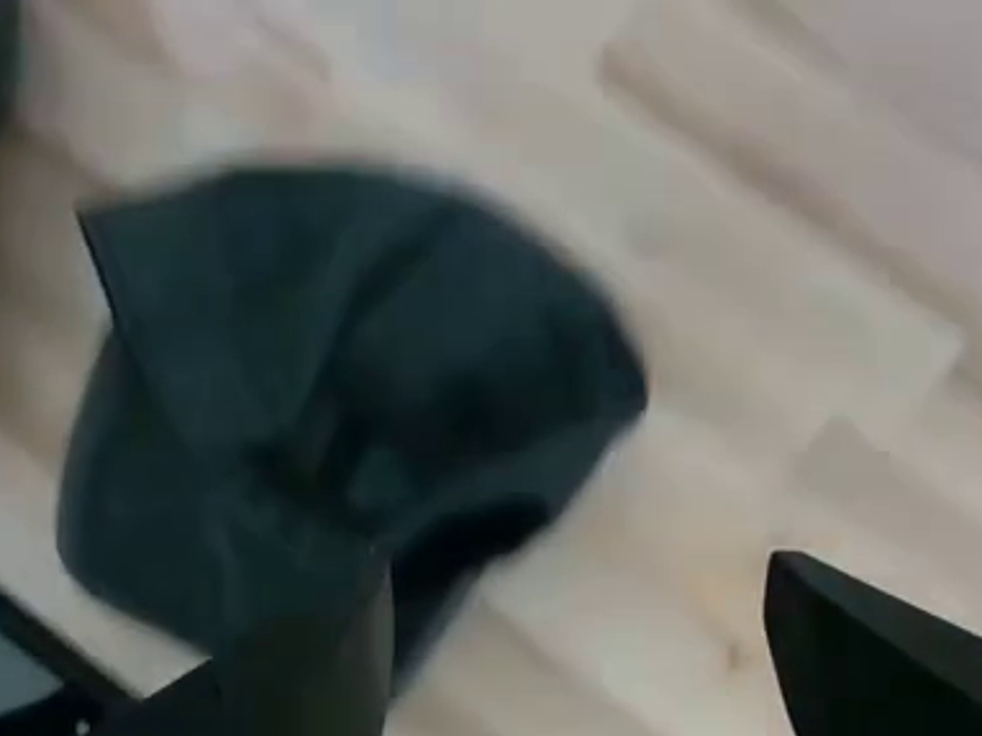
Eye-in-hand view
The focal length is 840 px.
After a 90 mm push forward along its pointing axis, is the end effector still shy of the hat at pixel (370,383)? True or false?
True
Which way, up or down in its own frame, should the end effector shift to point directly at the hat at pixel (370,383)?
Down
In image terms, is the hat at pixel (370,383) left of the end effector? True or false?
True
